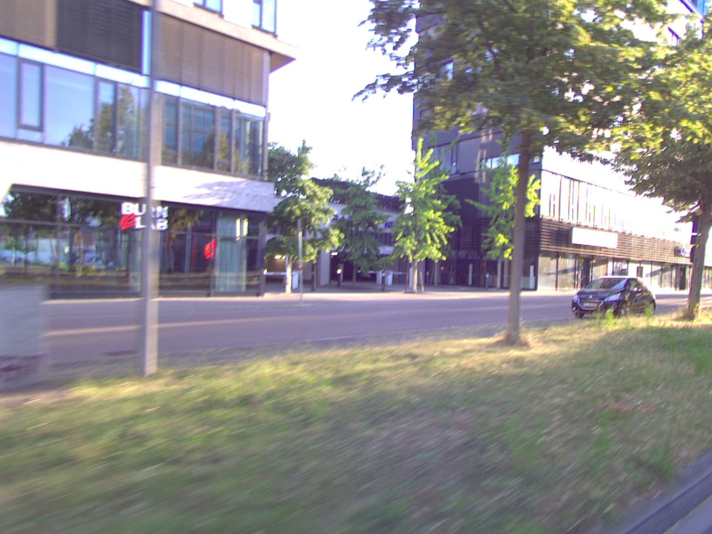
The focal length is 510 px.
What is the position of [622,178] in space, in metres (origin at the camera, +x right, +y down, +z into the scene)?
(9.81, -3.14, 18.18)

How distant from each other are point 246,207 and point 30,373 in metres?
13.9

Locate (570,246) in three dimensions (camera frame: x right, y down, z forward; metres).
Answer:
(15.19, -1.41, 35.02)

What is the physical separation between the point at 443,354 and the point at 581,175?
33.2 metres

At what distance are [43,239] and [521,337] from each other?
1471cm

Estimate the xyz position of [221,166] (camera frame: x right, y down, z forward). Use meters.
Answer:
(-5.15, -3.69, 19.73)

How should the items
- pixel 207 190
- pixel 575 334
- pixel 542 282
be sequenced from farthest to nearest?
pixel 542 282, pixel 207 190, pixel 575 334

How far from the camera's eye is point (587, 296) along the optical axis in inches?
660

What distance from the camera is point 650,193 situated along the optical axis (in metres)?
15.8

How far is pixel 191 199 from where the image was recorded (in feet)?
61.7

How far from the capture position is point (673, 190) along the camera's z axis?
49.9 ft

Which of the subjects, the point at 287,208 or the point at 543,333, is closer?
the point at 543,333

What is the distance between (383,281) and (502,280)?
8422mm

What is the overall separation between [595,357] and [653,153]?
999cm

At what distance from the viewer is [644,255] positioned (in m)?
43.9

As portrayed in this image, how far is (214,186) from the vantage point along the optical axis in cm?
1934

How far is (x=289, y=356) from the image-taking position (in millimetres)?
7545

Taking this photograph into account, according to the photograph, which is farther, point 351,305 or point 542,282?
point 542,282

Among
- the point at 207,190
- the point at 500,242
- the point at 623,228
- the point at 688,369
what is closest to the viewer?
the point at 688,369

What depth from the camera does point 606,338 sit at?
1000 cm

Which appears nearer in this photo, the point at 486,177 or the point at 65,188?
the point at 65,188

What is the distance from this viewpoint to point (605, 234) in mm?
37316

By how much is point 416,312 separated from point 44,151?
12.5 metres
